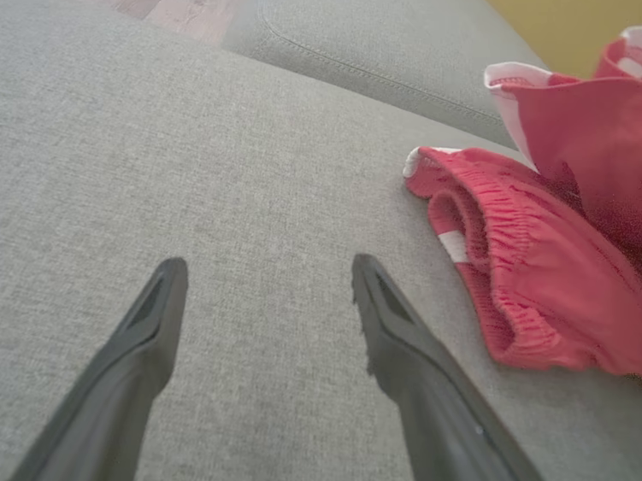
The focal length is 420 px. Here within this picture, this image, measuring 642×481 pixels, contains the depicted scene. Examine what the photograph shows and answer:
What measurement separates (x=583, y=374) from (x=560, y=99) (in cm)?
12.4

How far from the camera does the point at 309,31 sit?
19.46 inches

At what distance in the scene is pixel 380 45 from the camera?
52.1cm

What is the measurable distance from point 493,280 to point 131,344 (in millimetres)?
151

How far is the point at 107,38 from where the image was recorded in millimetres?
267

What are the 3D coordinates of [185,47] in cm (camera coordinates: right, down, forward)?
(-10.3, -14.7, 30.4)

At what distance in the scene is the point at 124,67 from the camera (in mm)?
243

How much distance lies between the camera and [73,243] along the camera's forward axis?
5.82 inches

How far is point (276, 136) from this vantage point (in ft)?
0.805

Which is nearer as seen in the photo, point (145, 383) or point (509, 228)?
point (145, 383)

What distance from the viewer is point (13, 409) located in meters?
0.108

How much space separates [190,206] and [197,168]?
1.08 inches

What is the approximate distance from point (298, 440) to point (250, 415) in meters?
0.018

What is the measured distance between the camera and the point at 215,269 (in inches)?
6.47

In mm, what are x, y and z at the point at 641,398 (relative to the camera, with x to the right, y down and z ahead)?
(149, 74, 209)

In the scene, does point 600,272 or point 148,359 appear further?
point 600,272

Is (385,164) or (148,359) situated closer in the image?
(148,359)

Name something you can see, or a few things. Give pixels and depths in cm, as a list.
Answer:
- elastic waistband (474, 248): 20.4 cm
